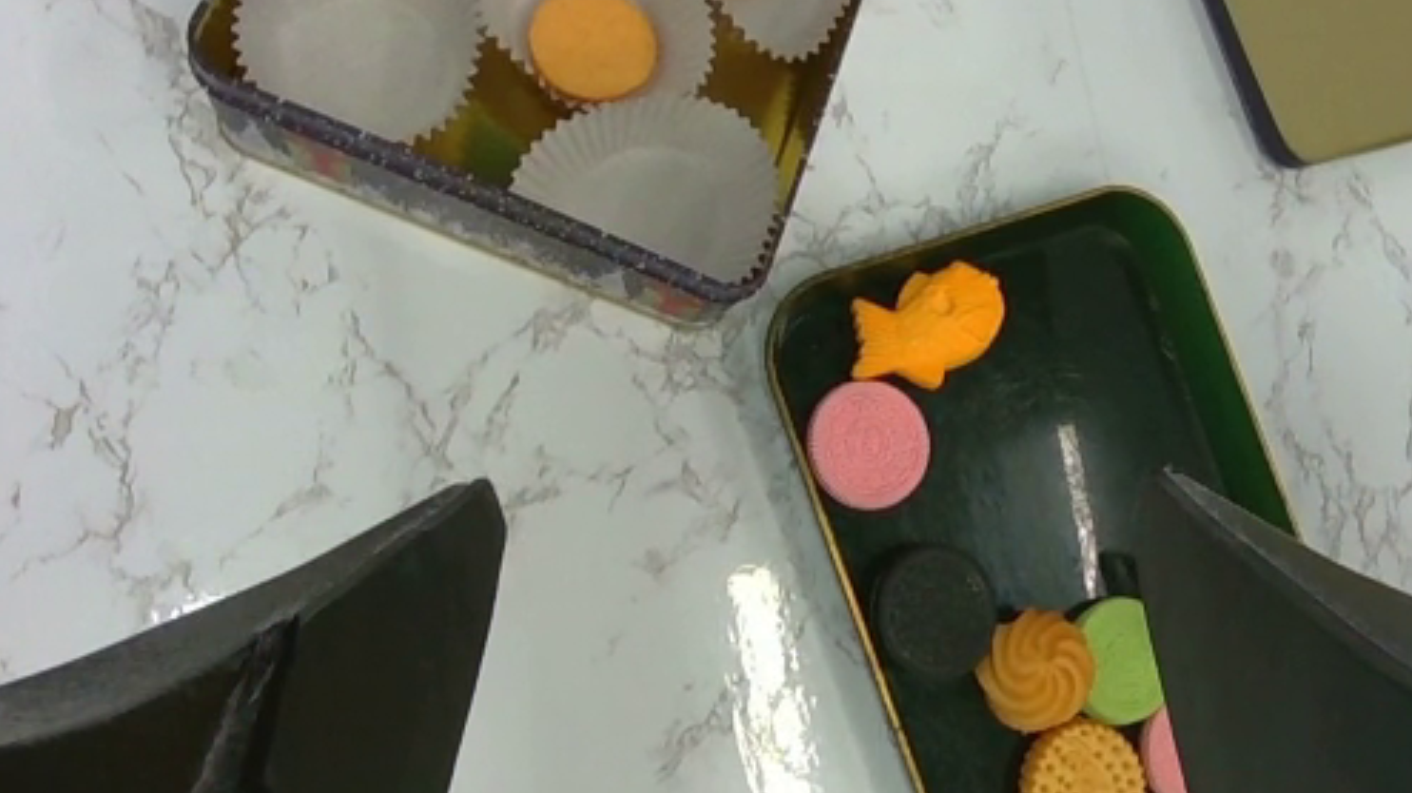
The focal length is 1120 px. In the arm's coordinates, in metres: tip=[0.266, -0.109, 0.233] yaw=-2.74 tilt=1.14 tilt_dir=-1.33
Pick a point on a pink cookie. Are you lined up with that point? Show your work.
Pink cookie: pixel (868, 429)
Where the gripper would land if lowered straight down: (584, 573)
Gap right in the picture ≈ 0.093 m
Gap up in the picture ≈ 0.050 m
Picture right, in the arm's axes = (cos(yaw), sin(yaw)) = (cos(-2.74), sin(-2.74)) = (-0.920, -0.391)
Picture up, in the arm's axes = (-sin(yaw), cos(yaw)) = (0.391, -0.920)
Move = gap right * picture right + gap up * picture up = 0.093 * (-0.920, -0.391) + 0.050 * (0.391, -0.920) = (-0.066, -0.082) m
Goal = tip + move = (0.266, -0.109) + (-0.066, -0.082) = (0.200, -0.191) m
Distance to move = sqrt((-0.066)^2 + (-0.082)^2) = 0.105 m
Lined up (within 0.02 m)? 0.105 >= 0.02, so no
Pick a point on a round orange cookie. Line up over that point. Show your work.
Round orange cookie: pixel (1039, 666)
Where the gripper would land if lowered straight down: (584, 573)
Gap right in the picture ≈ 0.152 m
Gap up in the picture ≈ -0.031 m
Picture right, in the arm's axes = (cos(yaw), sin(yaw)) = (cos(-2.74), sin(-2.74)) = (-0.920, -0.391)
Picture up, in the arm's axes = (-sin(yaw), cos(yaw)) = (0.391, -0.920)
Move = gap right * picture right + gap up * picture up = 0.152 * (-0.920, -0.391) + (-0.031) * (0.391, -0.920) = (-0.152, -0.031) m
Goal = tip + move = (0.266, -0.109) + (-0.152, -0.031) = (0.114, -0.140) m
Distance to move = sqrt((-0.152)^2 + (-0.031)^2) = 0.155 m
Lined up before moving (within 0.02 m)? 0.155 >= 0.02, so no
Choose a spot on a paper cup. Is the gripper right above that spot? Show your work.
Paper cup: pixel (355, 29)
Where the gripper would land if lowered straight down: (584, 573)
Gap right in the picture ≈ -0.082 m
Gap up in the picture ≈ 0.167 m
Picture right, in the arm's axes = (cos(yaw), sin(yaw)) = (cos(-2.74), sin(-2.74)) = (-0.920, -0.391)
Picture up, in the arm's axes = (-sin(yaw), cos(yaw)) = (0.391, -0.920)
Move = gap right * picture right + gap up * picture up = -0.082 * (-0.920, -0.391) + 0.167 * (0.391, -0.920) = (0.141, -0.122) m
Goal = tip + move = (0.266, -0.109) + (0.141, -0.122) = (0.407, -0.231) m
Distance to move = sqrt(0.141^2 + (-0.122)^2) = 0.186 m
Lined up (within 0.02 m)? 0.186 >= 0.02, so no
